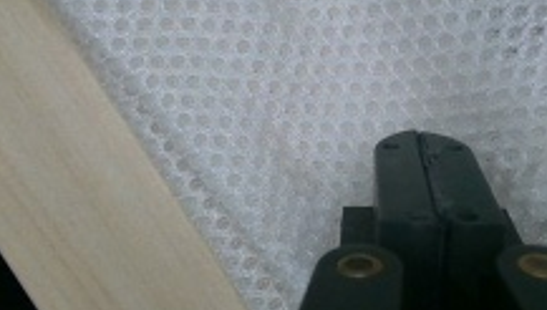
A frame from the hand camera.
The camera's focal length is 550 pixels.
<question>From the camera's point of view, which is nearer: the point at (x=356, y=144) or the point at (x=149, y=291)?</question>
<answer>the point at (x=356, y=144)</answer>
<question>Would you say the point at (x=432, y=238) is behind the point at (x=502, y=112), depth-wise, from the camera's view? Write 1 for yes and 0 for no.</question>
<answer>0</answer>
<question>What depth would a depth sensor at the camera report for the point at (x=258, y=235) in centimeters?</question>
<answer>10.0 cm</answer>
